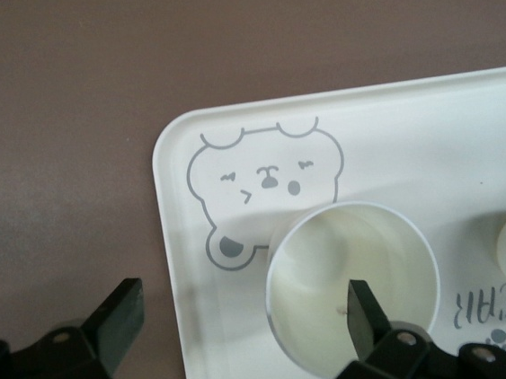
tray position in the image = (x=409, y=127)
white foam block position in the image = Not in view
